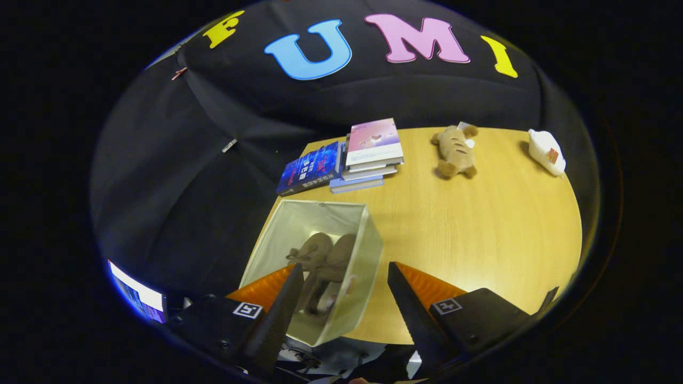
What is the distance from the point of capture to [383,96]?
59.0 centimetres

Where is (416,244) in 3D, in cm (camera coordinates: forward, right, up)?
(36.8, 15.8, -11.9)

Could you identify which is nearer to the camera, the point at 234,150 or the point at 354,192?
the point at 354,192

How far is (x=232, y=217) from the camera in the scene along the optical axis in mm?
776

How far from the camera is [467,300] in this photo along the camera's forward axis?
0.063 meters

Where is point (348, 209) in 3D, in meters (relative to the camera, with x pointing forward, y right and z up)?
(0.305, 0.002, -0.021)

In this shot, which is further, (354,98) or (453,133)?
(354,98)

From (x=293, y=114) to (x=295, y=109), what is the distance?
4.3 cm

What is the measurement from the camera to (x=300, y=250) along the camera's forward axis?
16.47 inches

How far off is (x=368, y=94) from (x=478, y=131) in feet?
1.601

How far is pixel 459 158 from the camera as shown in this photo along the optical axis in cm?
40.4

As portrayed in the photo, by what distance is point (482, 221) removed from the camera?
1.068 feet

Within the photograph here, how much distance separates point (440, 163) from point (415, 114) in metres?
0.371

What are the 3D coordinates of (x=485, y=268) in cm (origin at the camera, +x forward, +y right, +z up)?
(25.8, 29.5, -17.1)

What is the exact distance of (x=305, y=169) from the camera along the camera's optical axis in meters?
0.587

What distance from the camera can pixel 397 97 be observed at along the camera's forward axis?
0.579 meters

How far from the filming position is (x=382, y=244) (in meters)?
0.385

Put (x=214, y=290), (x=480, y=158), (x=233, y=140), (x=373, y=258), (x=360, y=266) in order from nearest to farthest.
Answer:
(x=360, y=266) < (x=373, y=258) < (x=480, y=158) < (x=214, y=290) < (x=233, y=140)

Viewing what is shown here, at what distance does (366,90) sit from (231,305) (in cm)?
78.5

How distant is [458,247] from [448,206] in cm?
12.5

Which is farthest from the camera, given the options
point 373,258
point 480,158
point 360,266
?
point 480,158

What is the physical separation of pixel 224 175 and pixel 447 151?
101.3 cm

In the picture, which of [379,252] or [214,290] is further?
[214,290]
